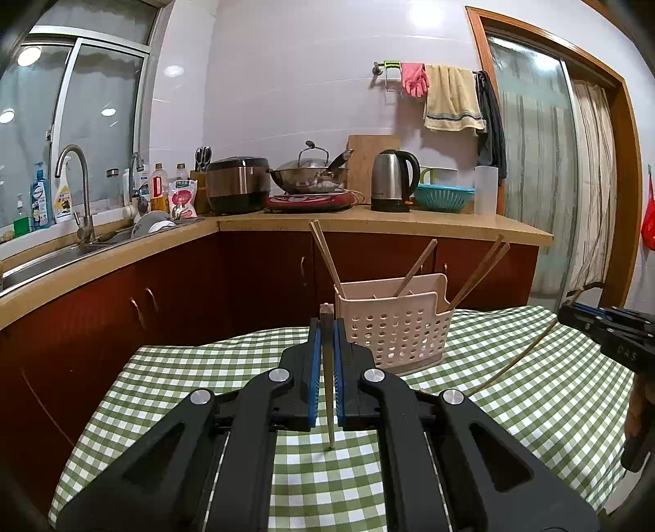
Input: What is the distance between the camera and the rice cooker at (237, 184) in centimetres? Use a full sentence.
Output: Seen from the camera, the rice cooker at (237, 184) lies at a depth of 92.3 cm.
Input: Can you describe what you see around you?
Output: I'm in a kitchen, facing a table with a checked cloth and a perforated holder with wooden sticks in it. My dark gripper reaches in from the bottom with a stick between its jaws, and another gripper is at the right holding a stick too. Behind the table are dark red cabinets, a counter with a kettle and cookware, a sink by a window, and towels hanging on the wall.
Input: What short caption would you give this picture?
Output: Robot grippers handling chopsticks in a kitchen
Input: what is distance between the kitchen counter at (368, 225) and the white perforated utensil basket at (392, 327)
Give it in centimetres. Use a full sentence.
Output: The 3D distance between the kitchen counter at (368, 225) and the white perforated utensil basket at (392, 327) comes to 41.9 cm.
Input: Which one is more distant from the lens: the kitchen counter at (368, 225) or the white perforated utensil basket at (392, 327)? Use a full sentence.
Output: Of the kitchen counter at (368, 225) and the white perforated utensil basket at (392, 327), the one with the larger depth is the kitchen counter.
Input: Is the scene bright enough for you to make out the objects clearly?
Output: Yes, the room is well lit and the objects are mostly sharp and easy to see.
